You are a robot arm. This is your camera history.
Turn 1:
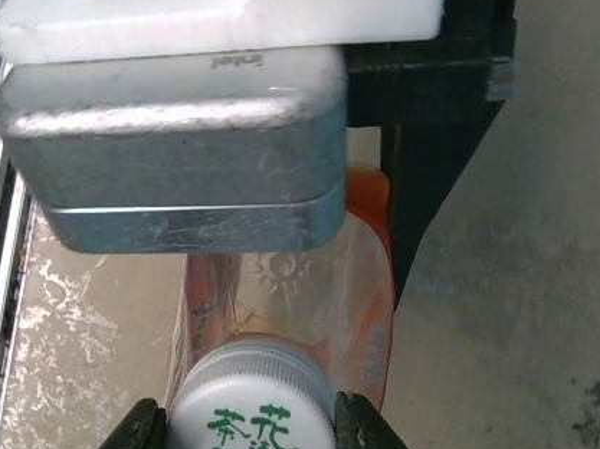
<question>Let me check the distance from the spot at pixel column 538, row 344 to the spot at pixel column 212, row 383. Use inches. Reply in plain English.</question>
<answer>The direct distance between the spot at pixel column 538, row 344 and the spot at pixel column 212, row 383 works out to 13.7 in.</answer>
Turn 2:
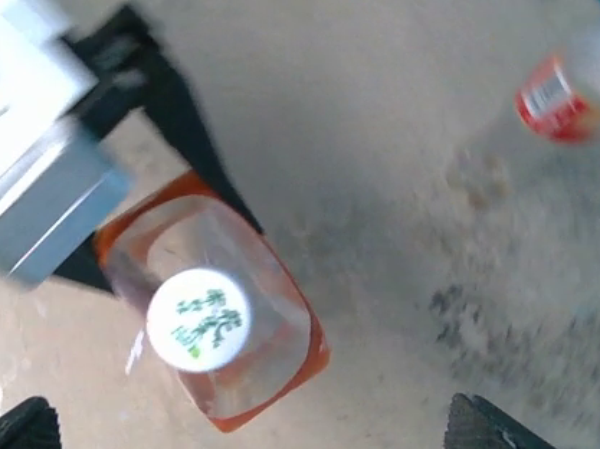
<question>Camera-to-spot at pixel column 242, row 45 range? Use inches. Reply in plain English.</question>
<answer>From the lens, the spot at pixel column 242, row 45 is about 19.7 in away.</answer>
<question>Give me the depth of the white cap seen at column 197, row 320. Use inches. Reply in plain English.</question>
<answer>The estimated depth of the white cap seen at column 197, row 320 from the camera is 6.1 in.</answer>
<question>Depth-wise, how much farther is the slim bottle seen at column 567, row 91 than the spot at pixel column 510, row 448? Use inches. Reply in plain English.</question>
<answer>Along the optical axis, the slim bottle seen at column 567, row 91 is offset behind the spot at pixel column 510, row 448 by 10.8 in.</answer>
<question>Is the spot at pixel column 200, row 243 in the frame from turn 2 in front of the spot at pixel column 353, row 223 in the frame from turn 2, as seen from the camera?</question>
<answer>yes</answer>
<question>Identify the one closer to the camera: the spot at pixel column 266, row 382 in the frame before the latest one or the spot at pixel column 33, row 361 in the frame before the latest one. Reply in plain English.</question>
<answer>Comparing the spot at pixel column 266, row 382 in the frame before the latest one and the spot at pixel column 33, row 361 in the frame before the latest one, the smaller distance from the camera belongs to the spot at pixel column 266, row 382 in the frame before the latest one.</answer>
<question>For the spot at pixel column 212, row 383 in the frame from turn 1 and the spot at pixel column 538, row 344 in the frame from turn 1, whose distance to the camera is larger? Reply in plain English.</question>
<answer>From the camera's viewpoint, the farther of the spot at pixel column 212, row 383 in the frame from turn 1 and the spot at pixel column 538, row 344 in the frame from turn 1 is the spot at pixel column 538, row 344 in the frame from turn 1.</answer>
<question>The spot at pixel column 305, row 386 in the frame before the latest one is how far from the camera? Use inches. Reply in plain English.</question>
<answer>The range from the camera to the spot at pixel column 305, row 386 in the frame before the latest one is 3.5 in.</answer>
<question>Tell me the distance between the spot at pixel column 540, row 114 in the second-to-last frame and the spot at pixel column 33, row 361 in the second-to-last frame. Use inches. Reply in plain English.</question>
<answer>Taking depth into account, the spot at pixel column 540, row 114 in the second-to-last frame and the spot at pixel column 33, row 361 in the second-to-last frame are 14.6 in apart.</answer>
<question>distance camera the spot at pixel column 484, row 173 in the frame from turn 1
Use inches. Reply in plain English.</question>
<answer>The camera is separated from the spot at pixel column 484, row 173 in the frame from turn 1 by 15.3 in.</answer>
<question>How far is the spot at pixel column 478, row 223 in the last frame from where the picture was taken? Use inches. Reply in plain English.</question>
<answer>In camera coordinates, the spot at pixel column 478, row 223 in the last frame has a depth of 19.3 in.</answer>
